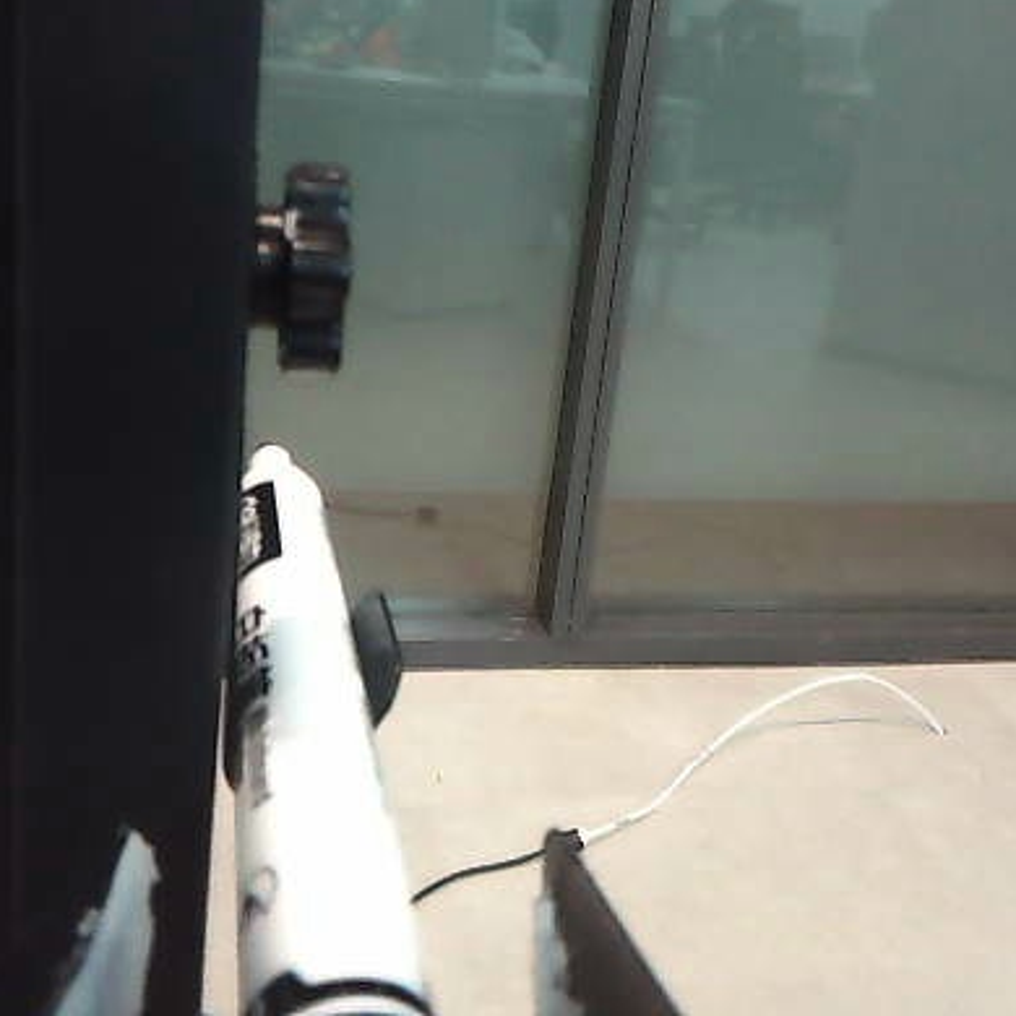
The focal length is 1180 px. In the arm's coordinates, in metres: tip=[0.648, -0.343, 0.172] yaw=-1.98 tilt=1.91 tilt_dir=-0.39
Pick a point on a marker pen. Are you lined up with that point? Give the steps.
Marker pen: at (306, 808)
Going straight down, the gripper lands at: (343, 899)
Offset right in the image ≈ -0.005 m
Offset up in the image ≈ 0.012 m
Image right, in the arm's axes = (cos(yaw), sin(yaw)) = (cos(-1.98), sin(-1.98)) = (-0.398, -0.917)
Image up, in the arm's axes = (-sin(yaw), cos(yaw)) = (0.917, -0.398)
Move = offset right × image right + offset up × image up = -0.005 × (-0.398, -0.917) + 0.012 × (0.917, -0.398) = (0.013, 0.000) m
Target = tip + move = (0.648, -0.343) + (0.013, 0.000) = (0.661, -0.343) m
Distance to move = √(0.013² + 0.000²) = 0.013 m
Lined up (within 0.02 m)? 0.013 < 0.02, so yes
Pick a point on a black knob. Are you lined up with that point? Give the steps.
Black knob: at (306, 259)
Going straight down, the gripper lands at: (343, 899)
Offset right in the image ≈ -0.010 m
Offset up in the image ≈ 0.031 m
Image right, in the arm's axes = (cos(yaw), sin(yaw)) = (cos(-1.98), sin(-1.98)) = (-0.398, -0.917)
Image up, in the arm's axes = (-sin(yaw), cos(yaw)) = (0.917, -0.398)
Move = offset right × image right + offset up × image up = -0.010 × (-0.398, -0.917) + 0.031 × (0.917, -0.398) = (0.032, -0.003) m
Target = tip + move = (0.648, -0.343) + (0.032, -0.003) = (0.680, -0.346) m
Distance to move = √(0.032² + (-0.003)²) = 0.032 m
Lined up (within 0.02 m)? 0.032 ≥ 0.02, so no
